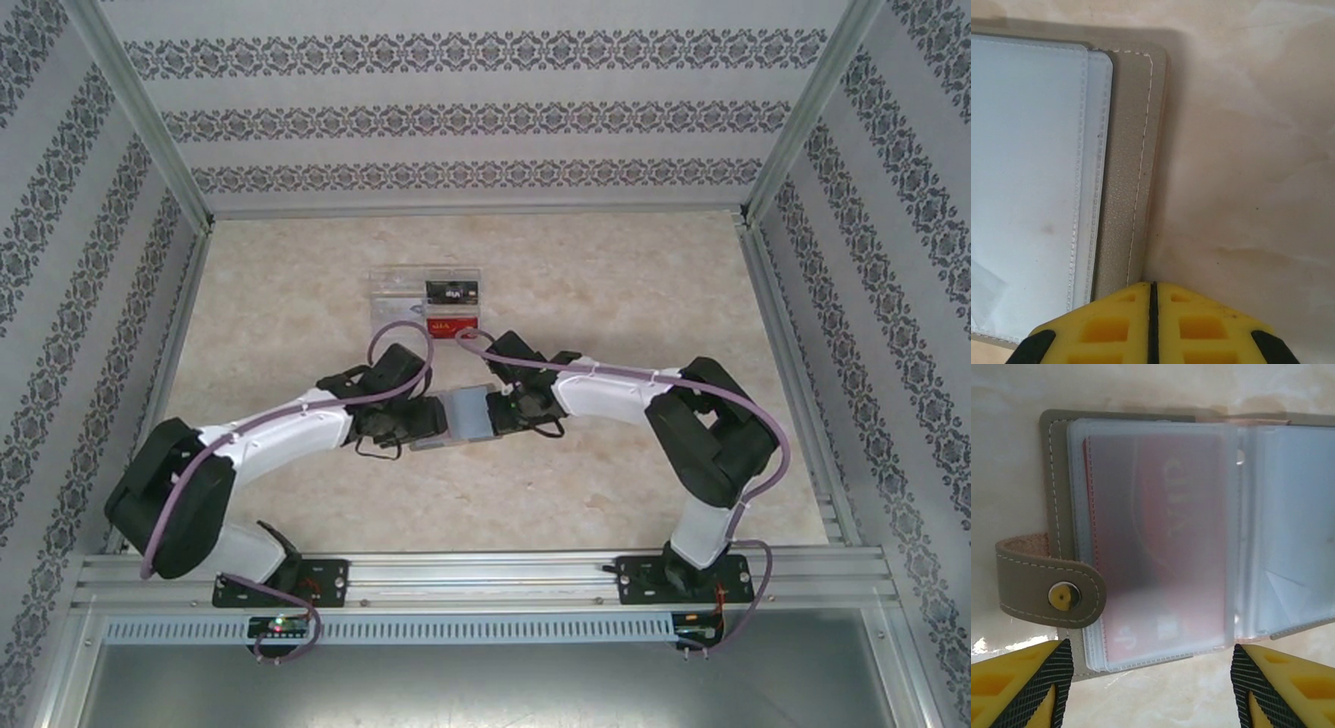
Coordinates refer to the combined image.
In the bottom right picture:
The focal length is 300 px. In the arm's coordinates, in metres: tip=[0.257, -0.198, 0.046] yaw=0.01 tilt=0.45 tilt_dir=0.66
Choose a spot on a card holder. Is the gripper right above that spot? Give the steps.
Card holder: at (1212, 527)
Going straight down, the gripper lands at: (1127, 621)
Gap right in the image ~ 0.035 m
Gap up in the image ~ 0.037 m
Image right, in the arm's axes = (cos(yaw), sin(yaw)) = (cos(0.01), sin(0.01)) = (1.000, 0.010)
Image up, in the arm's axes = (-sin(yaw), cos(yaw)) = (-0.010, 1.000)
Move = gap right * image right + gap up * image up = 0.035 * (1.000, 0.010) + 0.037 * (-0.010, 1.000) = (0.035, 0.037) m
Goal = tip + move = (0.257, -0.198) + (0.035, 0.037) = (0.292, -0.161) m
Length of the move = sqrt(0.035**2 + 0.037**2) = 0.051 m
Lined up (within 0.02 m)? 0.051 >= 0.02, so no
